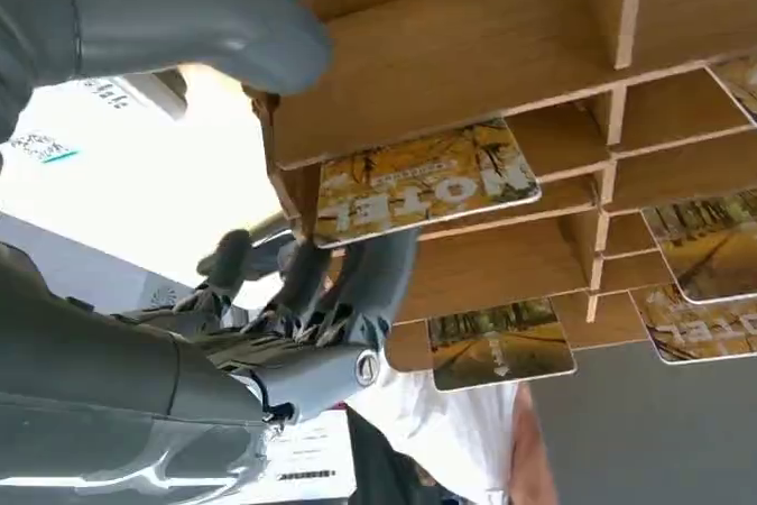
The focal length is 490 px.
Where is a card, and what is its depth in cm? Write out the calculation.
Location: (450, 174)
Endpoints: (317, 205), (523, 158)
Size in the image = √((523 − 317)² + (205 − 158)²) = 211 px
Real size ≈ 5.5 cm
Depth = focal length × real size / size in the image = 490 × 5.5 / 211 = 12.8 cm
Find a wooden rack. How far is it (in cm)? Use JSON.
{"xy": [569, 49], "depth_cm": 13.8}
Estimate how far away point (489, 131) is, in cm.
13.5
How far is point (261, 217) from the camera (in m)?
0.412
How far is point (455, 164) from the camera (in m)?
0.128
